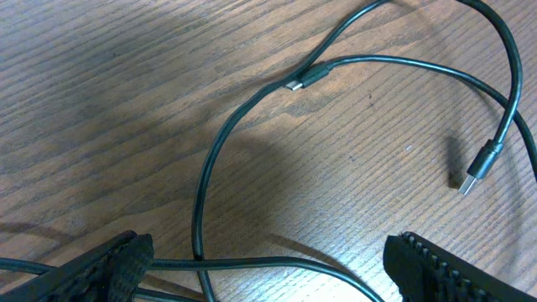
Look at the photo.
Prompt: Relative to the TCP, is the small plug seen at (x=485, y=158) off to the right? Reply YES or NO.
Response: YES

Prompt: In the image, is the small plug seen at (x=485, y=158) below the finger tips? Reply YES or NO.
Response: NO.

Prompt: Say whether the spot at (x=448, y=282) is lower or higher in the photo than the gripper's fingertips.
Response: Lower.

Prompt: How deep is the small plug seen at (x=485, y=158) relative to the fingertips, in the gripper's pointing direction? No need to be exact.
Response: Approximately 3 inches.

